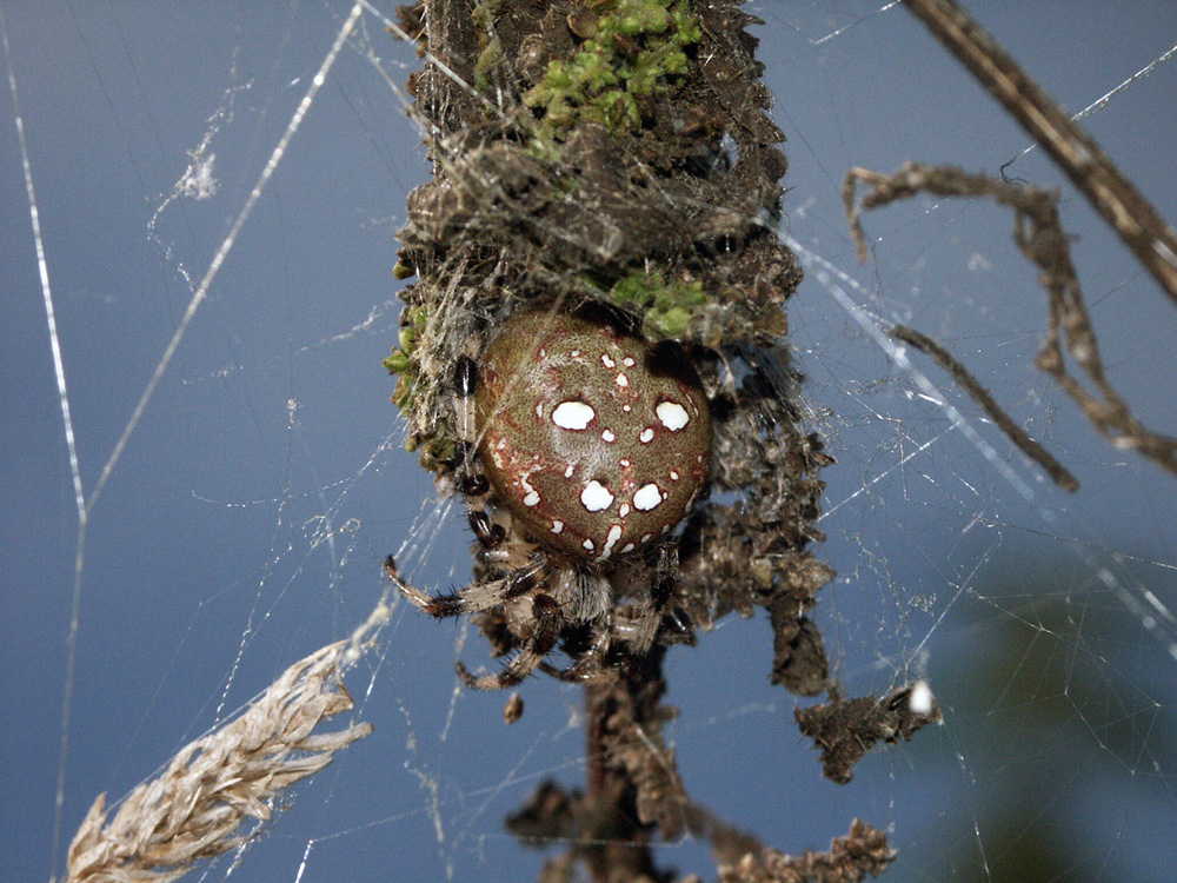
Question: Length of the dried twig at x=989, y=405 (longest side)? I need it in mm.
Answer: 11mm

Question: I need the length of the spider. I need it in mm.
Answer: 20mm

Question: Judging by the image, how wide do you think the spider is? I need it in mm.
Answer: 13mm

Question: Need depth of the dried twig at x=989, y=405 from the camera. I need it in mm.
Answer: 52mm

